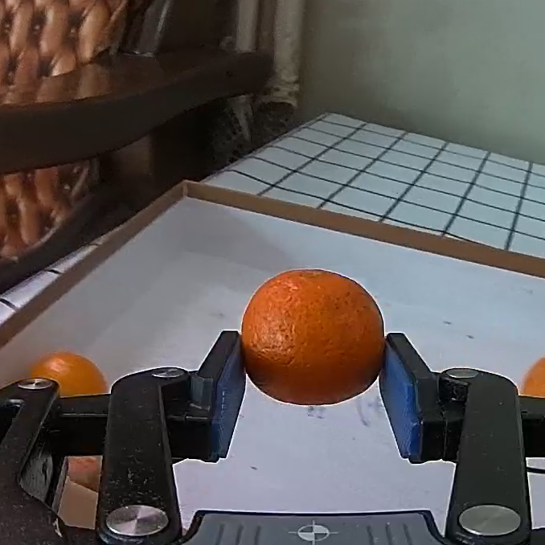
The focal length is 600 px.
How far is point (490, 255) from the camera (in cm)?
30.9
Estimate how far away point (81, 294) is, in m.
0.257
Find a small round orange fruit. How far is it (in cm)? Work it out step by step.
Position in the image: (312, 327)
Edge pixels: (241, 337), (383, 337)
Size in pixels = 383 - 241 = 142 px
Actual size: about 3.3 cm
Distance from the camera = focal length * actual size / size in pixels = 600 * 3.3 / 142 = 13.9 cm
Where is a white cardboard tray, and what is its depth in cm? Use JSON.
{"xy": [174, 280], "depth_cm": 32.2}
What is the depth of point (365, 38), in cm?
68.3
